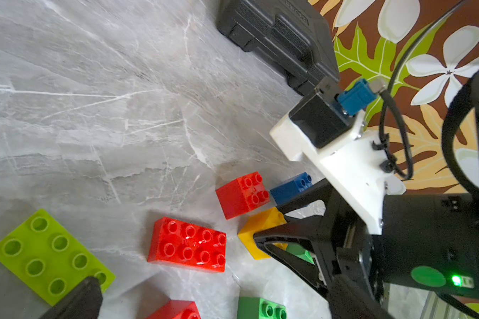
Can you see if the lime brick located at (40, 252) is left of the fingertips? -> yes
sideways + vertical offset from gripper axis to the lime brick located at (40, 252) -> left: 0.103 m, down: 0.023 m
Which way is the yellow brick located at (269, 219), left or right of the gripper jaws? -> right
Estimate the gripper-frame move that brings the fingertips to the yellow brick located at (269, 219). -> right: 0.054 m, down: 0.069 m, forward: 0.120 m
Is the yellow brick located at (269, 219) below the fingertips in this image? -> no
